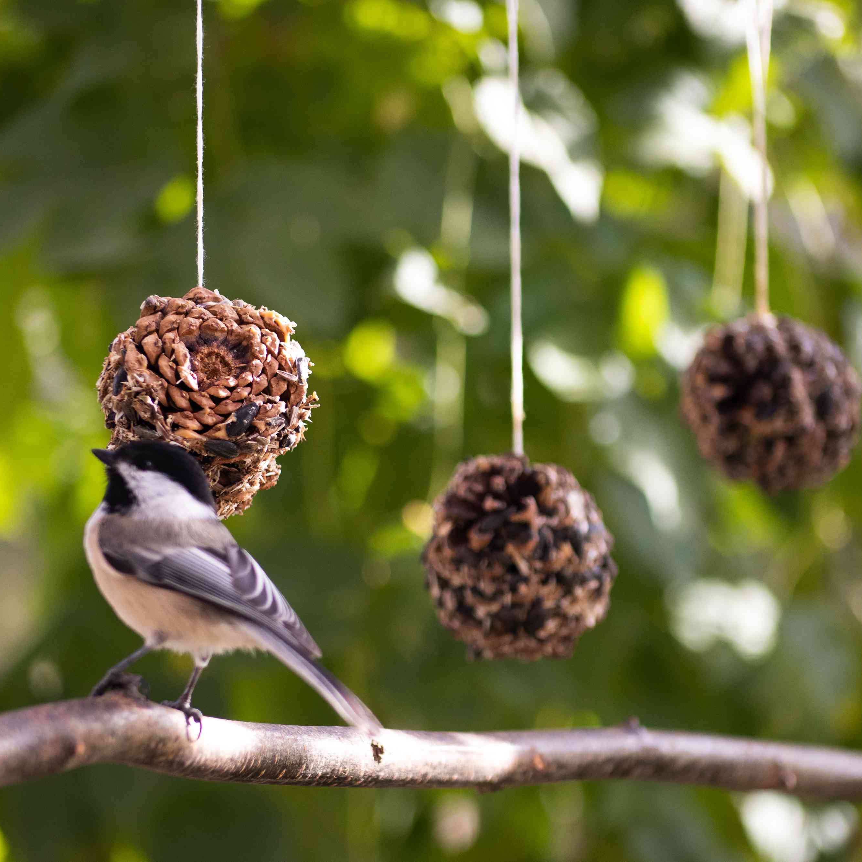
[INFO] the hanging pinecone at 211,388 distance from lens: 64.3 centimeters.
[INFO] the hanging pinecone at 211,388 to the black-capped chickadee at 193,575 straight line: 7.2 centimeters.
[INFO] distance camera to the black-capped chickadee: 60.1 centimeters.
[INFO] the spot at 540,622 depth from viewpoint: 77.6 centimeters.
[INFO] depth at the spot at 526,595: 77.1 centimeters.
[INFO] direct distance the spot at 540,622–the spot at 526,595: 1.4 centimeters.
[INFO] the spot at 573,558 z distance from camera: 77.7 centimeters.
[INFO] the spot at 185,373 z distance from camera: 63.5 centimeters.
